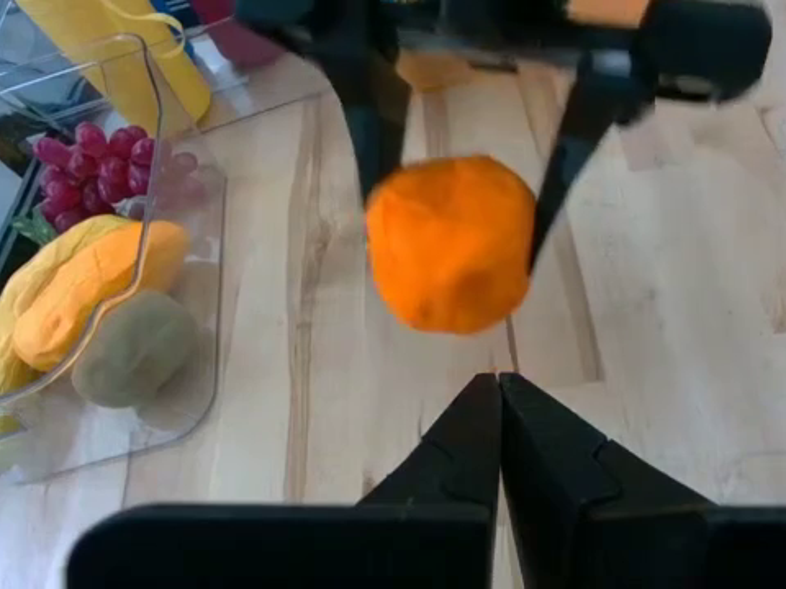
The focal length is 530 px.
The real-world width of the greenish-brown fruit is close to five centimetres.
The greenish-brown fruit has a depth from the camera of twenty-nine centimetres.
